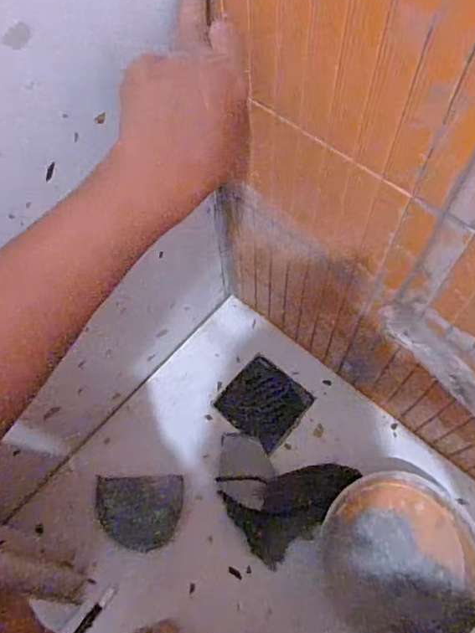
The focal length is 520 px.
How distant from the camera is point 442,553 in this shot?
0.67 m

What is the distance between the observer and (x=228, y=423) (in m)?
0.77

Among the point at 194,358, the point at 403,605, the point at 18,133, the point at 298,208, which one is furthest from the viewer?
the point at 194,358

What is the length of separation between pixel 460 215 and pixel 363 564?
495mm

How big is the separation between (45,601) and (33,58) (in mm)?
632

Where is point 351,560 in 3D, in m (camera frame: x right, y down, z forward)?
(0.145, 0.310, 0.679)

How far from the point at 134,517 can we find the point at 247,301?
0.36m

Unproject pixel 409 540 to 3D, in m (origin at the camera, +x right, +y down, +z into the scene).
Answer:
(0.221, 0.286, 0.683)

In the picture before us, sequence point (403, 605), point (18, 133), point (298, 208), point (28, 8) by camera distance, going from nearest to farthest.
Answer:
1. point (28, 8)
2. point (18, 133)
3. point (298, 208)
4. point (403, 605)

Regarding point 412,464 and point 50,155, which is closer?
point 50,155

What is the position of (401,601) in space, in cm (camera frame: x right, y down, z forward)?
(20.3, 35.2, 66.2)

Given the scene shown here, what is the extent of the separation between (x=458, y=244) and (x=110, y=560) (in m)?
0.58

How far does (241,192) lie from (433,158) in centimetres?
26.5

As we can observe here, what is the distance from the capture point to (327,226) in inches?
19.98

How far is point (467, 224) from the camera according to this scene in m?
0.37

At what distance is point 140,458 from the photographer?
29.45 inches

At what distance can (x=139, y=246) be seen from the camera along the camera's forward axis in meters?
0.30

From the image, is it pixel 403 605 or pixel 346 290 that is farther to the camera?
pixel 403 605

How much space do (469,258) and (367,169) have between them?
0.10 m

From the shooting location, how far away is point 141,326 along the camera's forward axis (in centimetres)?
67.2

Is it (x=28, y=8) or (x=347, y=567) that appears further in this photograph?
(x=347, y=567)

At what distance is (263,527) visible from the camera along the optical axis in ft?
2.31

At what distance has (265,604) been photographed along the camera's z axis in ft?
2.21
